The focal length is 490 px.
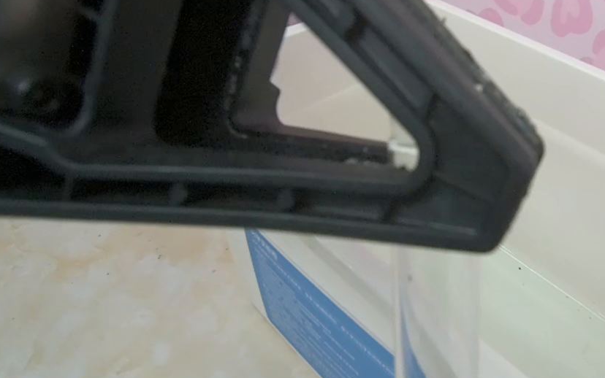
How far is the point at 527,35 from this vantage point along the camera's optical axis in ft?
1.84

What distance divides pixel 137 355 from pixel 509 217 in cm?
35.7

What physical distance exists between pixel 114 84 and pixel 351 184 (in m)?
0.04

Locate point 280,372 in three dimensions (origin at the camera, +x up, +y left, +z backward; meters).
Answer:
(-0.116, 0.010, -0.356)

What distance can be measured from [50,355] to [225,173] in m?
0.36

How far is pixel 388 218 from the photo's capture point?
6.8 cm

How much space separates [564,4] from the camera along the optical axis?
1.652 ft

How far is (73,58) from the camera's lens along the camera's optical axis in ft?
0.27

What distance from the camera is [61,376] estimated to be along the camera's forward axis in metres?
0.38

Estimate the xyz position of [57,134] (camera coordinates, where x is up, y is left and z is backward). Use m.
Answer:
(0.007, 0.032, -0.079)

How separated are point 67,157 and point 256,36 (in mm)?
41

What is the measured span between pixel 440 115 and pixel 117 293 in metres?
0.40

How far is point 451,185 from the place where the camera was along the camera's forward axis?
0.210ft

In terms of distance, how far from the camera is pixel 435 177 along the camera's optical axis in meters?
0.07

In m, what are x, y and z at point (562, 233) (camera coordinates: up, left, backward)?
(-0.034, -0.205, -0.352)

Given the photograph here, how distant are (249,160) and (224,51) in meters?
0.04

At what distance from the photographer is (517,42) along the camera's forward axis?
0.33 meters

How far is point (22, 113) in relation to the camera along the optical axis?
0.263ft
